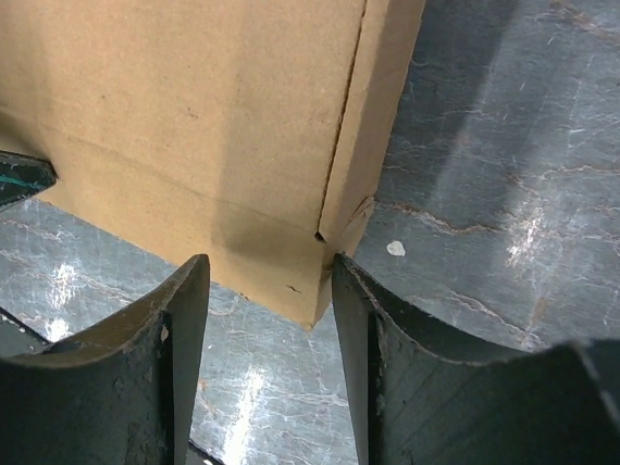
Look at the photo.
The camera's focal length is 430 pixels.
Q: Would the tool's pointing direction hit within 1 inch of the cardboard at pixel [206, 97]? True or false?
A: False
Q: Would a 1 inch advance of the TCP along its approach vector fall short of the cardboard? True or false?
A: True
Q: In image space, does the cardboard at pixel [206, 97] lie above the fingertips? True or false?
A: True
